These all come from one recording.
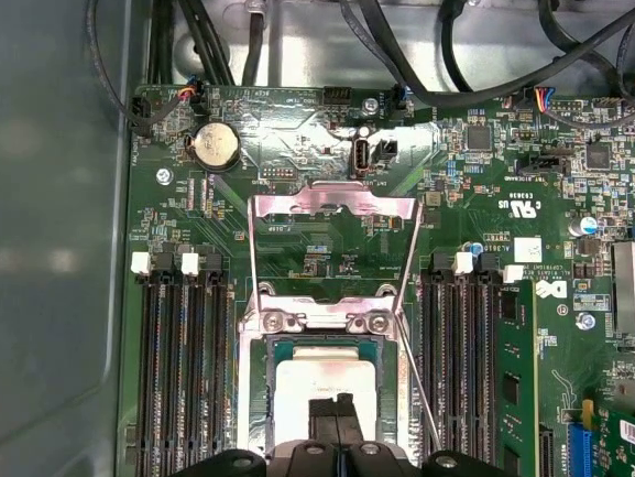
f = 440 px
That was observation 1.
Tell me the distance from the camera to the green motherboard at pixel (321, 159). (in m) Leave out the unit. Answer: 0.203
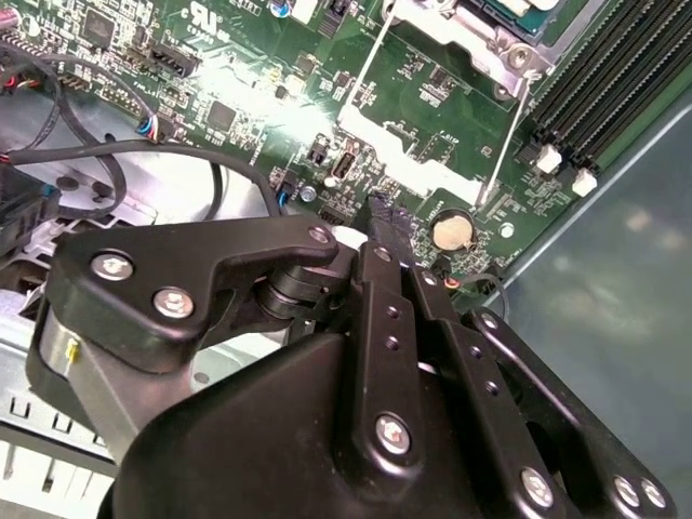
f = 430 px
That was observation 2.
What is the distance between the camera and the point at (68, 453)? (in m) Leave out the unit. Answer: 0.202
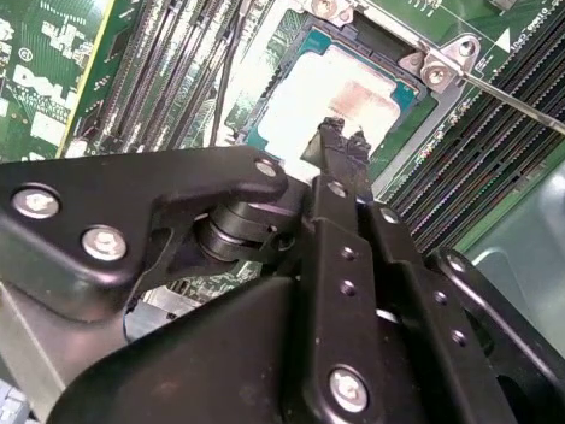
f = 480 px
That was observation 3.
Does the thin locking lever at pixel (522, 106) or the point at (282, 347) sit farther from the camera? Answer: thin locking lever at pixel (522, 106)
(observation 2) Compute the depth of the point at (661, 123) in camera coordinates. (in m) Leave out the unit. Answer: 0.178
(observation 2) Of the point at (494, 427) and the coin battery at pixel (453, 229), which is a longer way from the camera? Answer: coin battery at pixel (453, 229)
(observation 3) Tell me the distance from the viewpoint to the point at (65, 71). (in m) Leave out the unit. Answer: 0.183
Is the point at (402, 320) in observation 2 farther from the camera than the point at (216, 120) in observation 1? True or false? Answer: False.
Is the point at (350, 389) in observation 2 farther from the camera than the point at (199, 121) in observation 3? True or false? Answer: False.
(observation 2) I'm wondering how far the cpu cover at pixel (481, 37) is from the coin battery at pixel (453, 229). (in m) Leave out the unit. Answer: 0.086
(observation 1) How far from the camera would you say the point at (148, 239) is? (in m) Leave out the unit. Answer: 0.196
